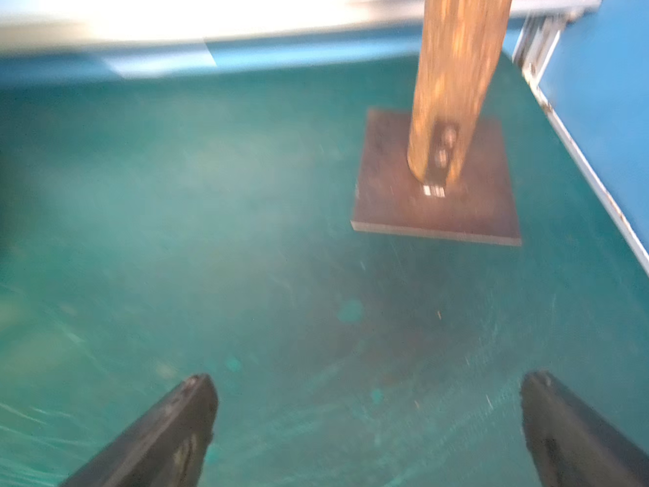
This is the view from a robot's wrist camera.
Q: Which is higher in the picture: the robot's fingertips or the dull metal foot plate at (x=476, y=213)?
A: The dull metal foot plate at (x=476, y=213)
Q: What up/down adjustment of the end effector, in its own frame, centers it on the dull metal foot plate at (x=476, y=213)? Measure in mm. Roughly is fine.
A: Down: 45 millimetres
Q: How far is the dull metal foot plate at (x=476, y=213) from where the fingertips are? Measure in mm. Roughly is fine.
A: Around 233 millimetres
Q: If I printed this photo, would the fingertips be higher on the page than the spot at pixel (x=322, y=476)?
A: Yes
